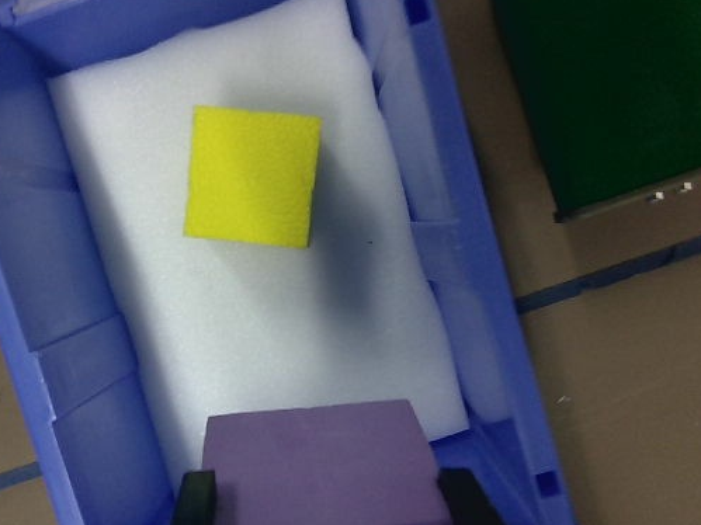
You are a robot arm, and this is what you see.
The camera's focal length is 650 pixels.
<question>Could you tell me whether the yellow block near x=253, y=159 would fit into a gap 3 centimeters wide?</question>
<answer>No.</answer>
